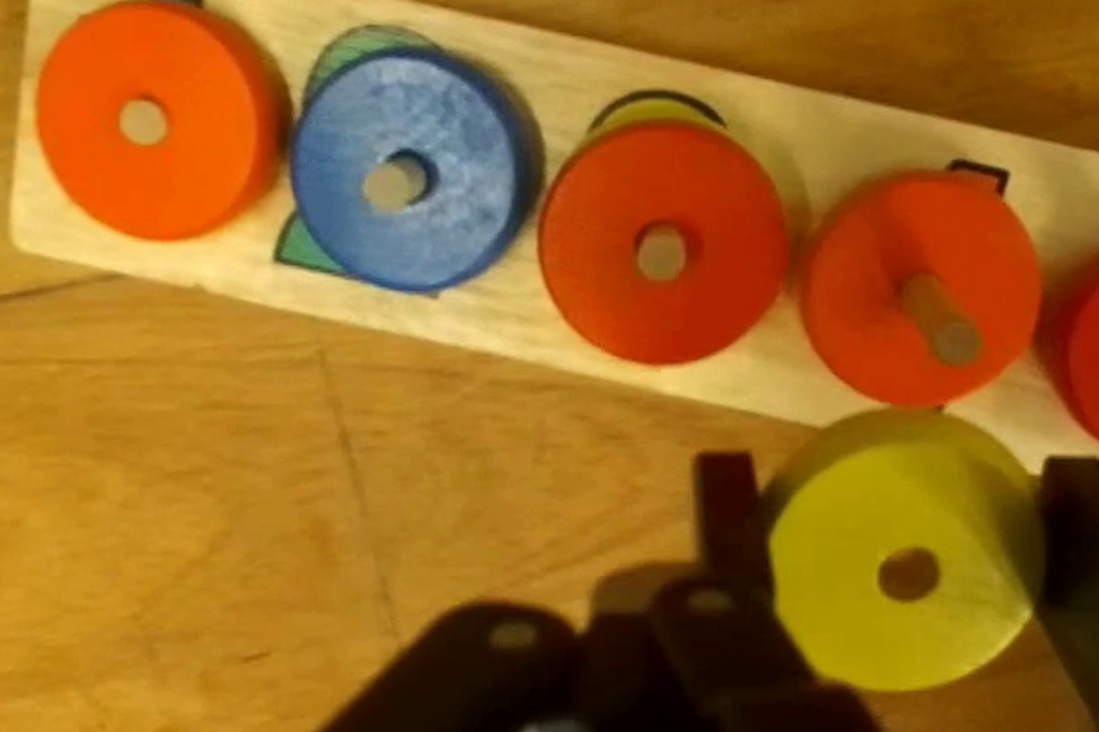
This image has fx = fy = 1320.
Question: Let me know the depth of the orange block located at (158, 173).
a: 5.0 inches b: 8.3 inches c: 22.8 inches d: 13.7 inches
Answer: b

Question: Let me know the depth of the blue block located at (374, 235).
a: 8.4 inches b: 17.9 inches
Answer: a

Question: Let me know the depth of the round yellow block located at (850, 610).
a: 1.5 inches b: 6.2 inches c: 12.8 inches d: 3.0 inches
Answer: b

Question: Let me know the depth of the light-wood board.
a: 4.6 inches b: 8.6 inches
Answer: b

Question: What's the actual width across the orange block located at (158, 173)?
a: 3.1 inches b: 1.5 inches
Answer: b

